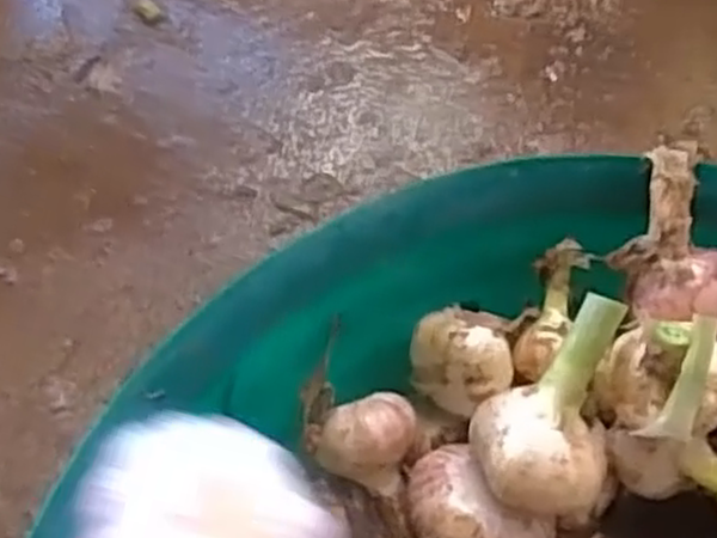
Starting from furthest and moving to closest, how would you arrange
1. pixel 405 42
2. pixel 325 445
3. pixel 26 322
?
1. pixel 405 42
2. pixel 26 322
3. pixel 325 445

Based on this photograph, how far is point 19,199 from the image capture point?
649mm

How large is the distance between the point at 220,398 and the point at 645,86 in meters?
0.469

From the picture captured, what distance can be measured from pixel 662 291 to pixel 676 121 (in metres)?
0.302

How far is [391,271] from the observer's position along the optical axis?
1.550 feet

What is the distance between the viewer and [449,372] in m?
0.473

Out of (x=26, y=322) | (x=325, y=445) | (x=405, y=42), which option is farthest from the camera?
(x=405, y=42)

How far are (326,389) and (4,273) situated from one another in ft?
0.883

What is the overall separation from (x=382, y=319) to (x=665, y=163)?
0.159m

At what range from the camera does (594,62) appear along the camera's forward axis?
757 millimetres

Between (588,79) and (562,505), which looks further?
(588,79)

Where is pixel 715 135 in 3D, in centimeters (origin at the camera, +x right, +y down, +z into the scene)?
(26.7, -10.0, 71.1)

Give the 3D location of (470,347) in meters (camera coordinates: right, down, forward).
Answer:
(0.055, 0.038, 0.465)

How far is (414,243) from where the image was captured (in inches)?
18.53

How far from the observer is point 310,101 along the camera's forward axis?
2.331 feet

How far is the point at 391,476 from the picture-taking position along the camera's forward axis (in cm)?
47.8

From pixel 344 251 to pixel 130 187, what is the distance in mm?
263

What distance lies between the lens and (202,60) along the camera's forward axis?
727mm

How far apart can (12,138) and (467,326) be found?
39.4cm

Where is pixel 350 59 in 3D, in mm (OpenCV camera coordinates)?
(-6, -166, 732)

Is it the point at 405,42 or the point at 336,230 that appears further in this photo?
the point at 405,42

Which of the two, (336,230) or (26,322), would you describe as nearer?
(336,230)

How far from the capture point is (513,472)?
421 mm
